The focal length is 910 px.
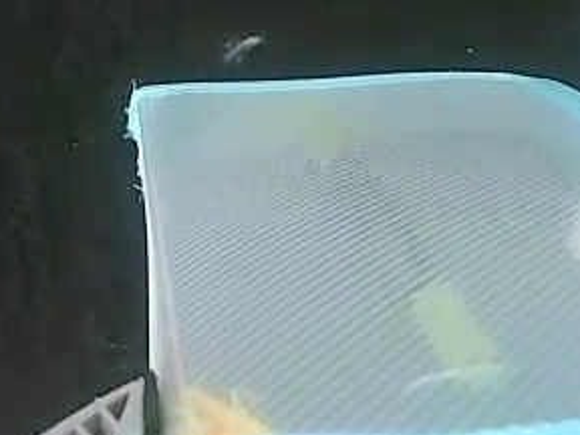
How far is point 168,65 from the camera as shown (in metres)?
0.282

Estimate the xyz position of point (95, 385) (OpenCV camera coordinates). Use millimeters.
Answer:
(-61, 52, 280)

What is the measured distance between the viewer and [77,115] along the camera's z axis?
0.280 m

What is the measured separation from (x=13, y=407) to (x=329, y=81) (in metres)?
0.141

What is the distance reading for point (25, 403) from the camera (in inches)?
10.96

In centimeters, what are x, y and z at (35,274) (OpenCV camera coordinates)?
(-7.9, 1.8, 27.9)

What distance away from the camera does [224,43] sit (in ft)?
0.932

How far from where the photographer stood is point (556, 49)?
29.2 centimetres

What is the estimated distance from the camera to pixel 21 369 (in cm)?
27.8

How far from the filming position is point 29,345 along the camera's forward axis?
0.278 meters

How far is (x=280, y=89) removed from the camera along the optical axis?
0.904 ft

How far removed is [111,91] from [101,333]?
0.245ft

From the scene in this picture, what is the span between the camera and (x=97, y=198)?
0.920 feet

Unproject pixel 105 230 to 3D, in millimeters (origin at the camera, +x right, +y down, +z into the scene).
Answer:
(-57, 4, 280)

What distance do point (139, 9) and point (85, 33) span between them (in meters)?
0.018

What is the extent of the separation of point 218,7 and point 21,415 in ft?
0.460
